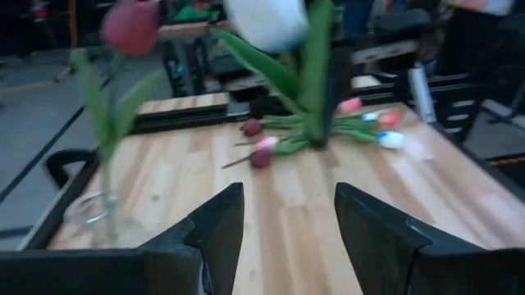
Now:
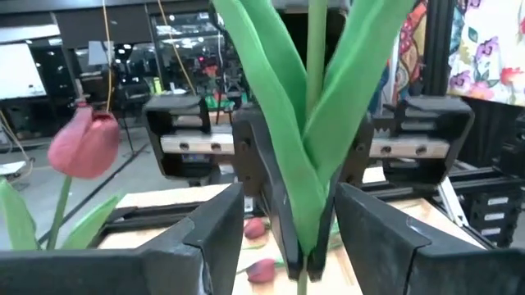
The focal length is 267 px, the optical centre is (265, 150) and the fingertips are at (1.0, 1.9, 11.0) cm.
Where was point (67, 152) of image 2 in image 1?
[122, 29]
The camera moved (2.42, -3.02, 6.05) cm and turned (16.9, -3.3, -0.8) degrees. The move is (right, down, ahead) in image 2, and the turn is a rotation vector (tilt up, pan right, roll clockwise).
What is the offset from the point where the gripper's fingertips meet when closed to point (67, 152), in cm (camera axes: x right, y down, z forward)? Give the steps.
Same point in image 1: (122, 29)
Lens distortion: small
Without the rotation = (122, 29) rotated by (-16.9, 3.3, 0.8) degrees = (153, 115)
Disparity in x = 153 - 67 = 86 px
Pixels from centre = 153 - 265 = -112 px
Depth = (focal length * move right - pixels from centre * move ahead) / disparity = (267 * 2.42 - (-112) * 6.05) / 86 = (646.14 - (-677.6)) / 86 = 1323.74 / 86 = 15.4 cm
Right of the camera: about -11.6 cm
Down from the camera: about 0.2 cm
Offset = (right, down, depth) - fingertips = (-11.6, 0.2, 15.4) - (1.0, 1.9, 11.0) = (-12.6, -1.7, 4.4) cm
Between the fingers? no
